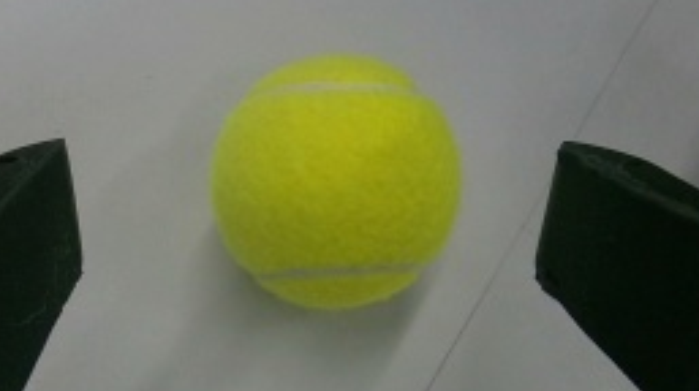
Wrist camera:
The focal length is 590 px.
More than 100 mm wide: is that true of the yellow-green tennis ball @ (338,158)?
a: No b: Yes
a
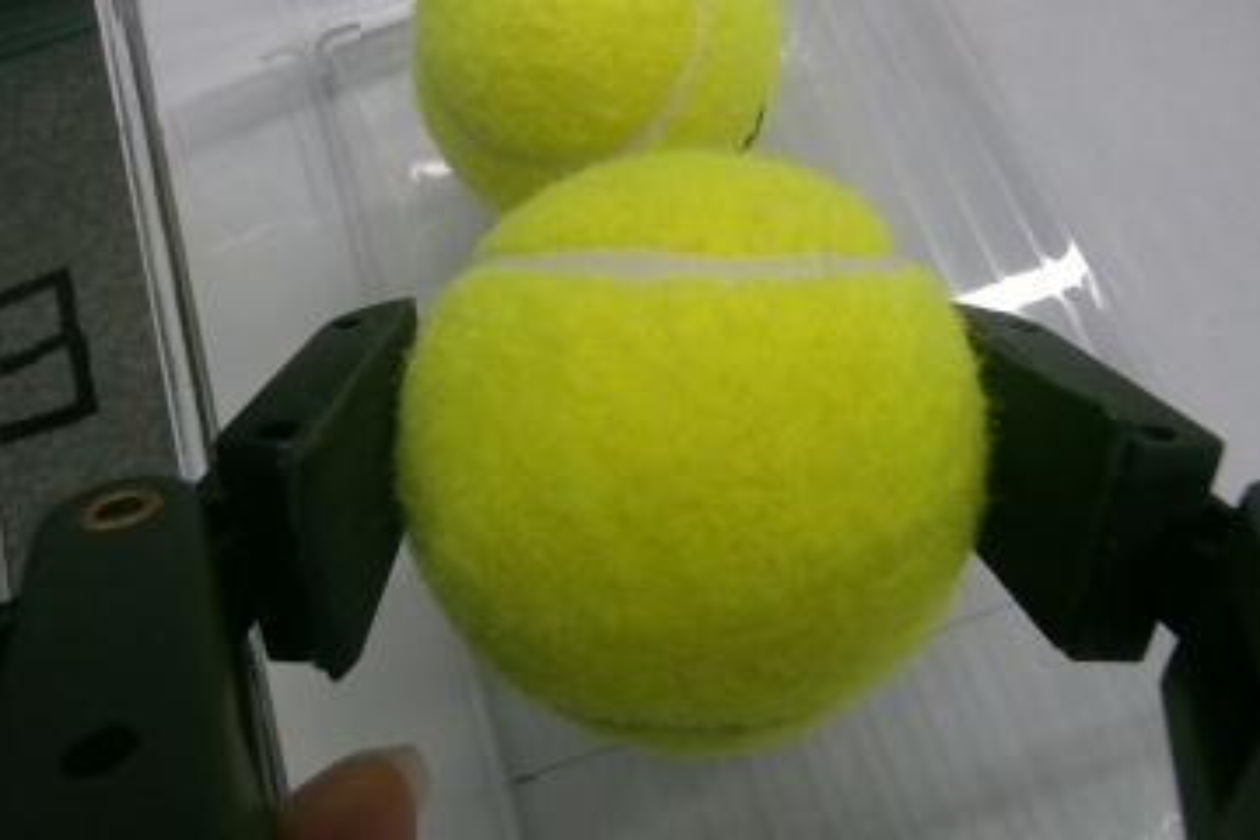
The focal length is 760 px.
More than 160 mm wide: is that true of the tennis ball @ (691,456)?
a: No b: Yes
a
